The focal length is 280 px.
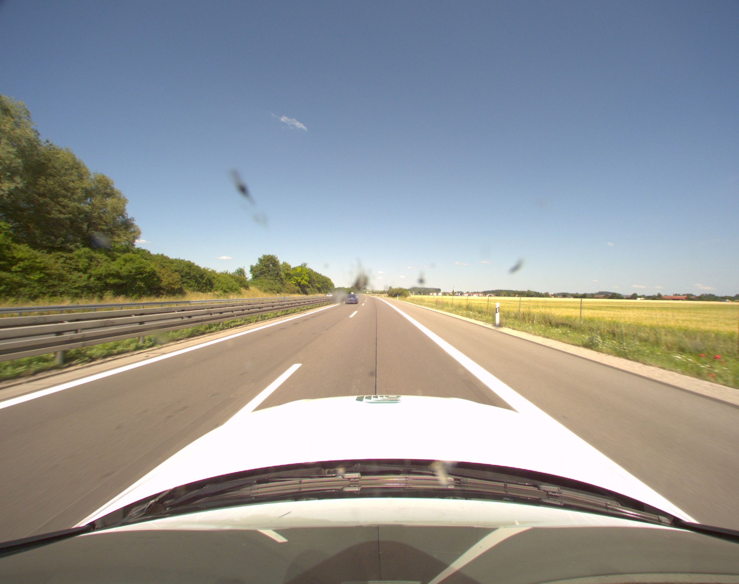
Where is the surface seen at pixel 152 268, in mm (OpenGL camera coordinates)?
(-24987, 2440, -31051)

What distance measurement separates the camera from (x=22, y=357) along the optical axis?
502 cm

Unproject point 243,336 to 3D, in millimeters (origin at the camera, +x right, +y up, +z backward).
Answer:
(-4761, -1670, -10027)

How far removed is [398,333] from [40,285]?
2832 centimetres

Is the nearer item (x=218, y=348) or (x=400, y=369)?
(x=400, y=369)

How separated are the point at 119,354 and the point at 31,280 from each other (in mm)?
23399

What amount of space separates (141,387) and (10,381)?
99.3 inches

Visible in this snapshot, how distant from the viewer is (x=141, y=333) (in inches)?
298

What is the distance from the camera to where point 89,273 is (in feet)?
80.7

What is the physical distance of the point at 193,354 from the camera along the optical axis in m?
7.25

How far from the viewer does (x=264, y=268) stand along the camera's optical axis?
7518cm

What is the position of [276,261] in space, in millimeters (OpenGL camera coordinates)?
(-27469, 8050, -77300)

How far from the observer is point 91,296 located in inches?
970

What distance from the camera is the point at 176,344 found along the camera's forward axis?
28.7 feet

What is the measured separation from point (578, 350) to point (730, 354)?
3045mm

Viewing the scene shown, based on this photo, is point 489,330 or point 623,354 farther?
point 489,330

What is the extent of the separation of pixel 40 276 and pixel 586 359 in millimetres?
33280

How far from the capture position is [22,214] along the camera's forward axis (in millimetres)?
24252

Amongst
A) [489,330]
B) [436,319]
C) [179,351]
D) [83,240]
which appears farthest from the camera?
[83,240]

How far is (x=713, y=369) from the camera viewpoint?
573 cm

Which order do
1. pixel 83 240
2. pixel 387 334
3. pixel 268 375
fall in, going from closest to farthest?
pixel 268 375, pixel 387 334, pixel 83 240

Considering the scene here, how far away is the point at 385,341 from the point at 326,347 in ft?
6.19

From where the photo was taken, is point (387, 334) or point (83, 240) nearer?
point (387, 334)
